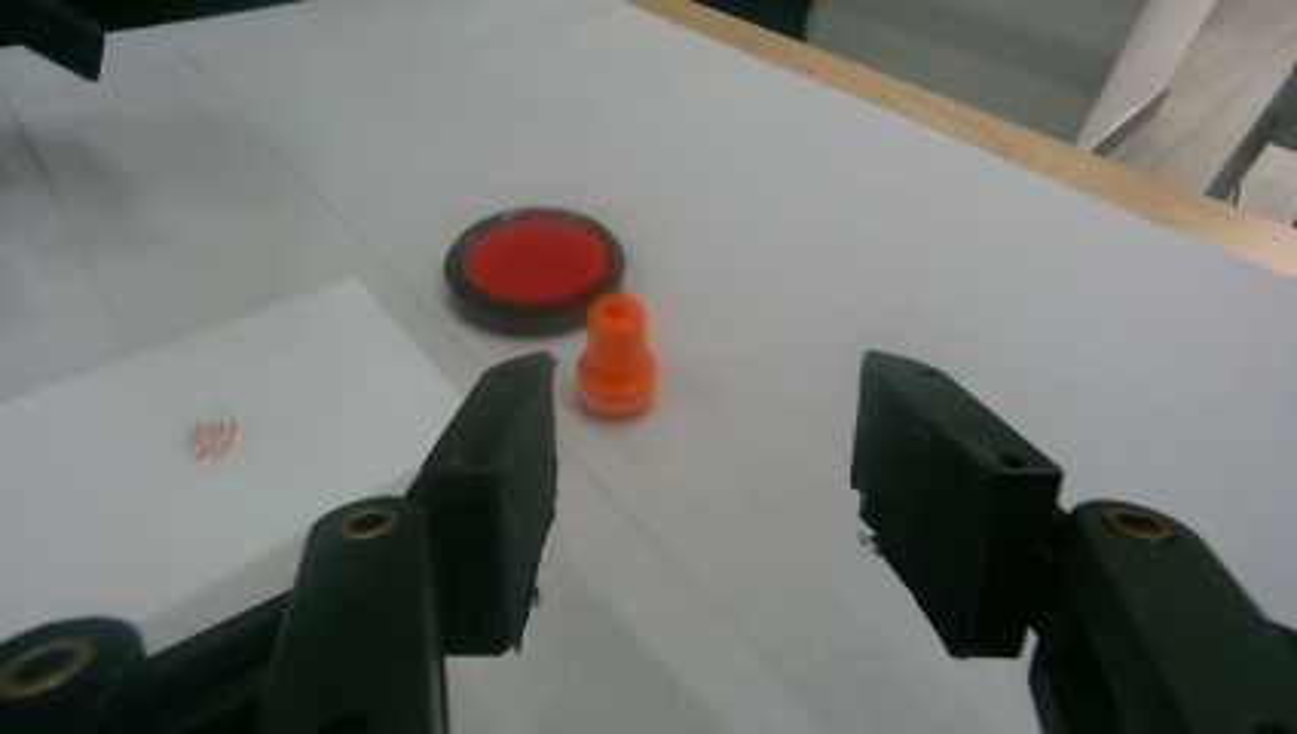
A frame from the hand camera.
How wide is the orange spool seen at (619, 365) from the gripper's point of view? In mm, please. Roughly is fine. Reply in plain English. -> Around 22 millimeters, I'd say.
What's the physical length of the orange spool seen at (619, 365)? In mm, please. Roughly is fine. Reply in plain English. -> 39 millimeters end to end.
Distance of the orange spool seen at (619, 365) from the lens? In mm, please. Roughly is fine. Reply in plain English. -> The depth is 205 millimeters.
